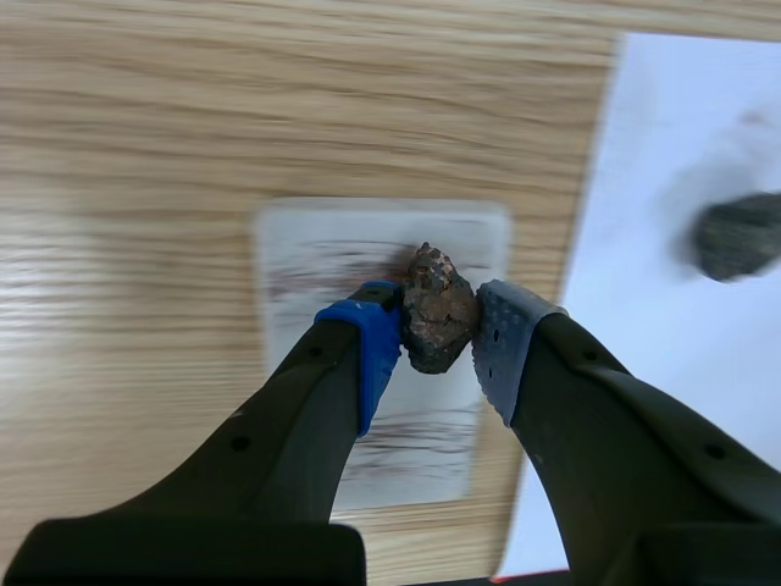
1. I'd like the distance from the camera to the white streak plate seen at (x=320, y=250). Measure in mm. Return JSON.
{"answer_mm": 116}
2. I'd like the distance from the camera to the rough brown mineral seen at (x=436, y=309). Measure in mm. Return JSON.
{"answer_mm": 137}
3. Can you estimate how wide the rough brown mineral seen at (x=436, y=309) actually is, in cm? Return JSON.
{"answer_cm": 2.3}
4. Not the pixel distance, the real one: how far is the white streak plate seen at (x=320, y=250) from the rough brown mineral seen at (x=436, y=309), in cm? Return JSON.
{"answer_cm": 3.9}
